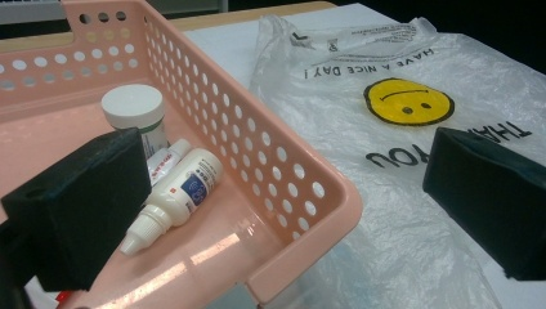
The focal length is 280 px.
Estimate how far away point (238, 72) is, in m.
0.349
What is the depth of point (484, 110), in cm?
35.6
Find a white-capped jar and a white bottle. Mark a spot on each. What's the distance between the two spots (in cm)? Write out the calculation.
White-capped jar: at (133, 108), depth ≈ 19.1 cm
White bottle: at (183, 189), depth ≈ 17.9 cm
Gap across the image ≈ 6.6 cm
Depth gap = 19.1 - 17.9 = 1.2 cm
Straight-line distance = √(gap across the image² + depth gap²) = √(6.6² + 1.2²) = 6.7 cm
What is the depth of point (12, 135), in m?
0.230
